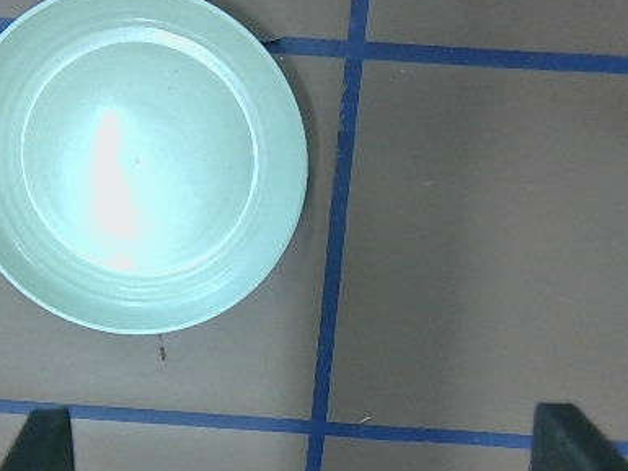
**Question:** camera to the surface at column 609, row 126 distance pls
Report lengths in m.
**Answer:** 0.453 m.

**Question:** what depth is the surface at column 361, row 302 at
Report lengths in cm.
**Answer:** 47.3 cm.

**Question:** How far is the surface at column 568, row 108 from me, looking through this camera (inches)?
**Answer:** 17.7 in.

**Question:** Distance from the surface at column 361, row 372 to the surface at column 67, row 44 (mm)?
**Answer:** 263 mm.

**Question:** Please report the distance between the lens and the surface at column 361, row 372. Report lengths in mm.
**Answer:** 484 mm.

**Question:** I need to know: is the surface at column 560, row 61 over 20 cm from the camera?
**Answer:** Yes.

